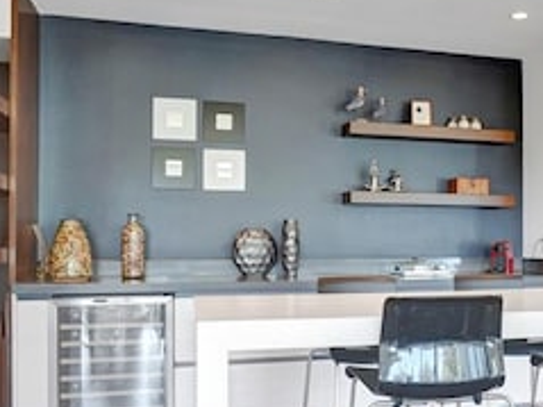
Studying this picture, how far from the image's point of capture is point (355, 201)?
4.72 metres

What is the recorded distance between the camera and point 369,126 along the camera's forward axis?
15.3 feet

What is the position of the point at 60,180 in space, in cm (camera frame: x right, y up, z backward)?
(-125, 13, -466)

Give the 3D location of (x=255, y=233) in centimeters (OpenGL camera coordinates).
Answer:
(-7, -20, -469)

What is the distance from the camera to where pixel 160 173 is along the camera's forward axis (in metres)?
4.72

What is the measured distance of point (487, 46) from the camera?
4736mm

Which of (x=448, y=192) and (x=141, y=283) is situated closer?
(x=141, y=283)

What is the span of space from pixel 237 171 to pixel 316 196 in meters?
0.56

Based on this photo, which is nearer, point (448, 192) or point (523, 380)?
point (523, 380)

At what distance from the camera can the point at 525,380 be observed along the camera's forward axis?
13.7ft

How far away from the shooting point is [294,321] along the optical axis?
193cm

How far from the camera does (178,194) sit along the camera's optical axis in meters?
4.75

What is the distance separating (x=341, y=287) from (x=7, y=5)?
2.27 m

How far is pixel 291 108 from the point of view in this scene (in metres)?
4.84

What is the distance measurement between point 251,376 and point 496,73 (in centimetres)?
287

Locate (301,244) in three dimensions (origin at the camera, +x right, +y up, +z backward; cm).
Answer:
(23, -29, -480)

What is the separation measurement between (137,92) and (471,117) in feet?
7.61

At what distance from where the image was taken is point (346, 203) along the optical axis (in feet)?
15.8

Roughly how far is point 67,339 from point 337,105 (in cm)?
228

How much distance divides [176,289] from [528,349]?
213cm
